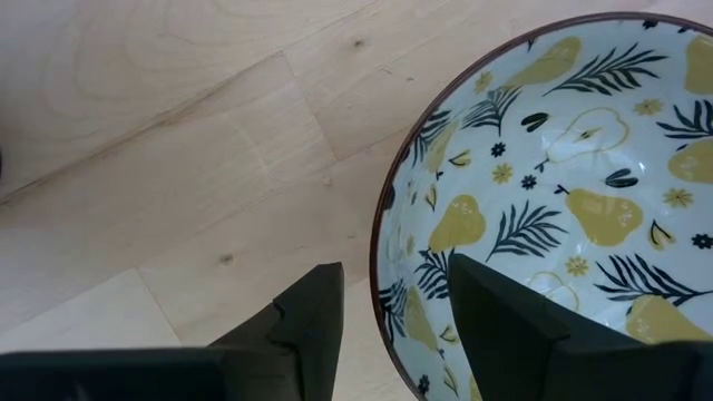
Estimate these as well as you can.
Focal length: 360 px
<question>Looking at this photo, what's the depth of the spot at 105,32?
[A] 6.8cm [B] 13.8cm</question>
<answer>[B]</answer>
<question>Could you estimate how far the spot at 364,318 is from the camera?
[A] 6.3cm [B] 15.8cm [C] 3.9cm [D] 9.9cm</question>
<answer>[B]</answer>
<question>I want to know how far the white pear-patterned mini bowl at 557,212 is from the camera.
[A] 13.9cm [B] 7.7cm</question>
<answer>[A]</answer>
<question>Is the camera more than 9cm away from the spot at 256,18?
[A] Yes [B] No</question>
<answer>[A]</answer>
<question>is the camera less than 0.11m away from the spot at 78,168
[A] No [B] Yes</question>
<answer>[A]</answer>
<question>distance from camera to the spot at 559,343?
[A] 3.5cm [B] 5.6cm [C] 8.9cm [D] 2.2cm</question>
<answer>[B]</answer>
